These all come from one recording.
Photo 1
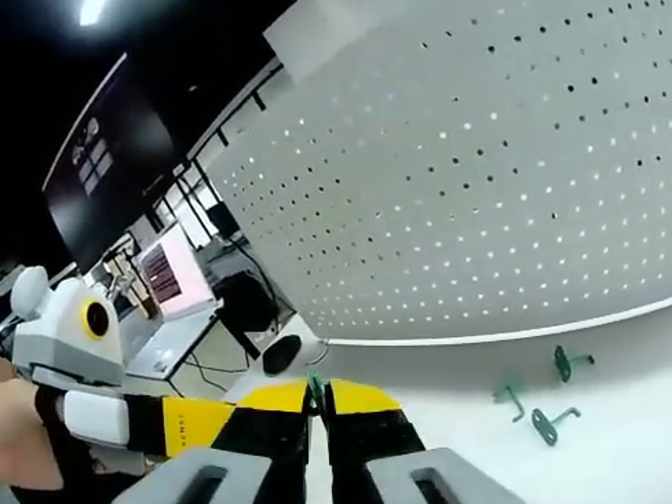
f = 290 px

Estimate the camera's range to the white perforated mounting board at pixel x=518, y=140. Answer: 19.7 centimeters
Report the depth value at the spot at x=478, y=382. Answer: 28.4 centimeters
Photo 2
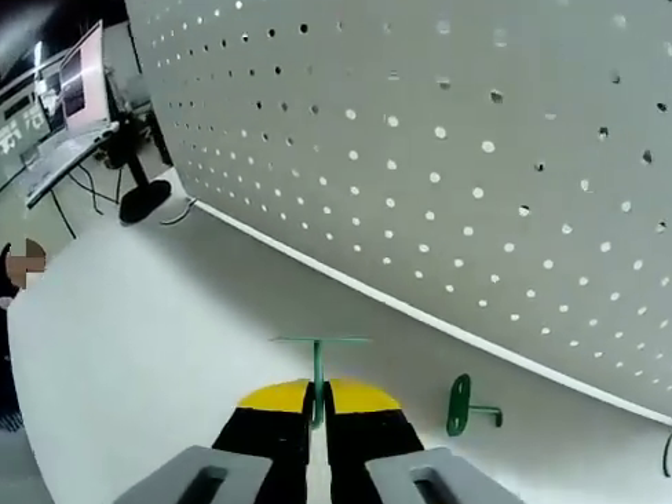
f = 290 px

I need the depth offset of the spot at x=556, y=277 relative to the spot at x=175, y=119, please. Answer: -13.5 centimeters
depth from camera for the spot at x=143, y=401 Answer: 18.1 centimeters
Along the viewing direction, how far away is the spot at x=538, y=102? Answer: 8.7 centimeters
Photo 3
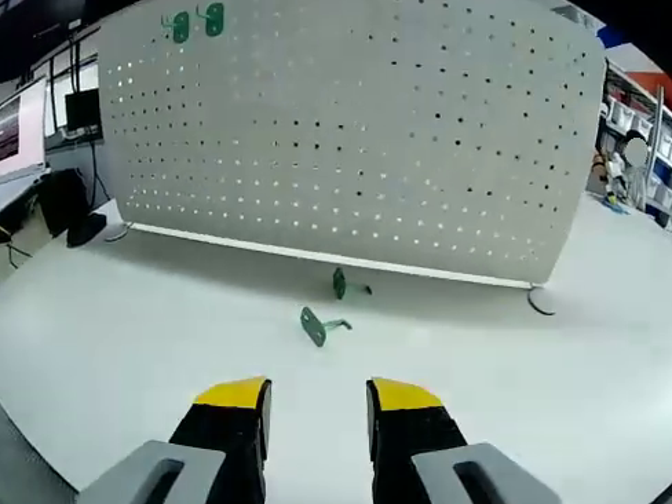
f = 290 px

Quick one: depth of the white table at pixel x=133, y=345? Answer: 23.4 centimeters
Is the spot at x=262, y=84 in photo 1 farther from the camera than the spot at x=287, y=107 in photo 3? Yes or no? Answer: yes
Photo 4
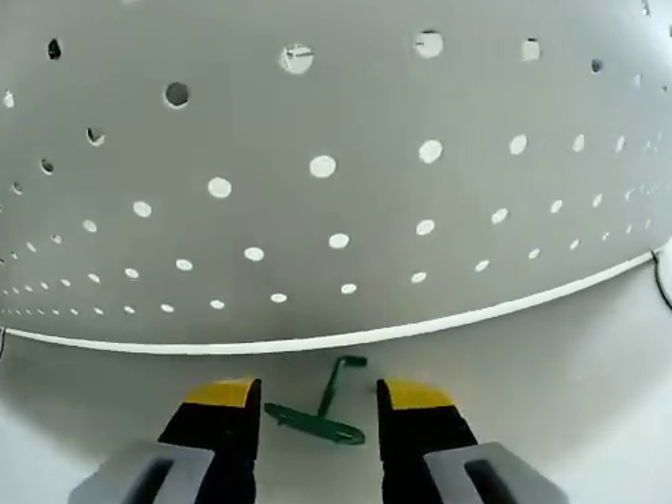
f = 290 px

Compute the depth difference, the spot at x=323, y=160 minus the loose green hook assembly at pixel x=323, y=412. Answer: -5.5 centimeters
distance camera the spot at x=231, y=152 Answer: 6.4 centimeters
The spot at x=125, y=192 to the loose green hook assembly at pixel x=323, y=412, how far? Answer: 12.2 centimeters
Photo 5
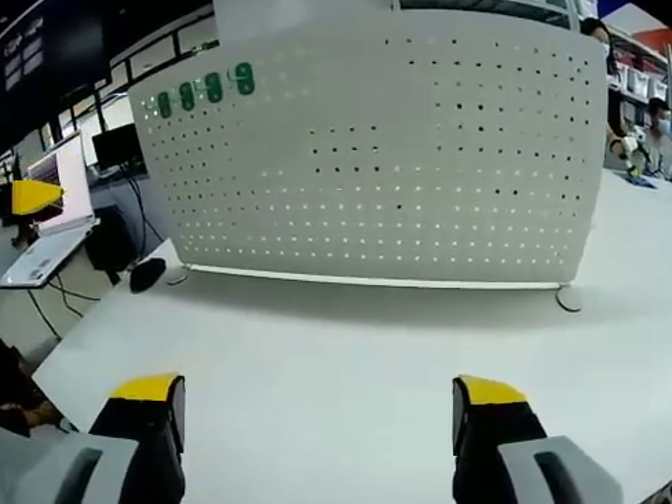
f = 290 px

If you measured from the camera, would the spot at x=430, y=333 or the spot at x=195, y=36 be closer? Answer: the spot at x=430, y=333
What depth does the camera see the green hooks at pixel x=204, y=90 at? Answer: 32.9 centimeters
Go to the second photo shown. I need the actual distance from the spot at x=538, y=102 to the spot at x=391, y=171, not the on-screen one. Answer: 9.1 centimeters
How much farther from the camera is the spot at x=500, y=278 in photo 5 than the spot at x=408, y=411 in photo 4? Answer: 30.4 centimeters
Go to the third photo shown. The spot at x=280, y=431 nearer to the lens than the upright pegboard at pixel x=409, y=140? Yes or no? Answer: yes
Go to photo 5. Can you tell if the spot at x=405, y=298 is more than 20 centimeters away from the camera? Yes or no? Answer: yes
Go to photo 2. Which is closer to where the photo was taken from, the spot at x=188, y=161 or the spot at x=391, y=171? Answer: the spot at x=391, y=171
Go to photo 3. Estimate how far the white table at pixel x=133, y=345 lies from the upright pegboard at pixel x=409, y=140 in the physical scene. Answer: 36.5 centimeters
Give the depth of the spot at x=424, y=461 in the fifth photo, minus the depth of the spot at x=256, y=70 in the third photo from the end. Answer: -6.5 centimeters
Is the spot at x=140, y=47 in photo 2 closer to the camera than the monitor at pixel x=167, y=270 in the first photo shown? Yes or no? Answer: yes
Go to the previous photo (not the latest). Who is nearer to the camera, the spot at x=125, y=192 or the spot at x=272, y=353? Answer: the spot at x=125, y=192
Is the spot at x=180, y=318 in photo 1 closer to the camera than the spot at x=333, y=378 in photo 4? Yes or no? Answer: no
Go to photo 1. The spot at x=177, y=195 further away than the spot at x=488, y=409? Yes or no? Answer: yes
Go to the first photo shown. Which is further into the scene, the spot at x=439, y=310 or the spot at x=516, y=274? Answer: the spot at x=439, y=310
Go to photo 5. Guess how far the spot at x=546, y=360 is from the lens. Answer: 26.9 centimeters
